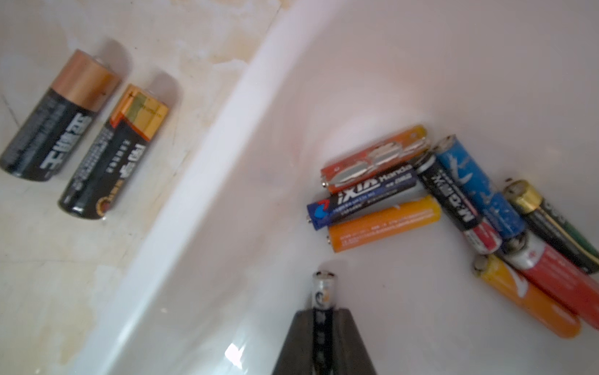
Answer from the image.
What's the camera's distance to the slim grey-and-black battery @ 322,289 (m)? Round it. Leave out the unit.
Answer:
0.09
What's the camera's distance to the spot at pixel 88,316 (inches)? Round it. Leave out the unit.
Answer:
4
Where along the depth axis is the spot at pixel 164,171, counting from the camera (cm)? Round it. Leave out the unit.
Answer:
10
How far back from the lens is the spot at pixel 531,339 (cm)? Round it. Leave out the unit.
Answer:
9
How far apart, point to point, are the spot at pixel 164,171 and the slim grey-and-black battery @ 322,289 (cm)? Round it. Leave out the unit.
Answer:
8
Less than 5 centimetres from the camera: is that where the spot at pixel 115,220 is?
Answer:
no
